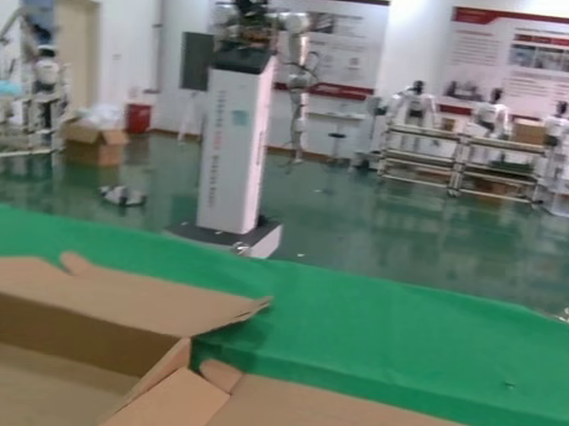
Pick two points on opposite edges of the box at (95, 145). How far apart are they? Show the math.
True size ≈ 60.1 cm
Opposite edges: (65, 139), (121, 150)
Size in pixels = √((121 - 65)² + (150 - 139)²) = 57 px
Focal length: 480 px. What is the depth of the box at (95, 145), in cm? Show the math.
Depth = focal length × true size / size in pixels = 480 × 60.1 / 57 = 506.1 cm
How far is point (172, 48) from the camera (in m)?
6.712
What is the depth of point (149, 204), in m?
4.003
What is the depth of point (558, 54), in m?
5.849
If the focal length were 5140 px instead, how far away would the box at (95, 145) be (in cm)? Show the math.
Depth = focal length × true size / size in pixels = 5140 × 60.1 / 57 = 5419.5 cm
